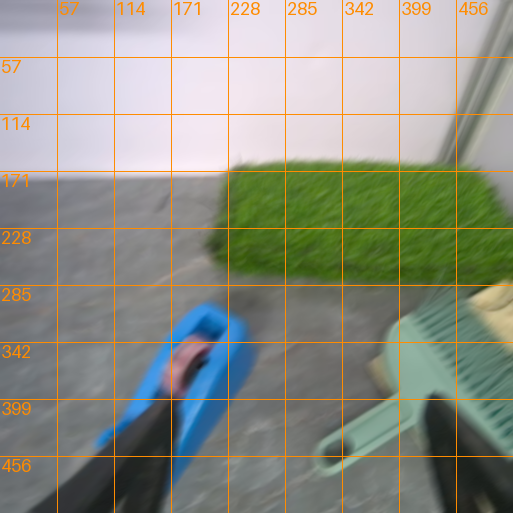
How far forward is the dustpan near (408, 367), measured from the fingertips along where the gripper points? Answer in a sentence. Moving straight along its axis, the tool tip reaches the level of the dustpan near (408, 367) after 4.6 inches.
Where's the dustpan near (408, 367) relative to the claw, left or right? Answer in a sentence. To line up with the dustpan near (408, 367), the gripper must shift right.
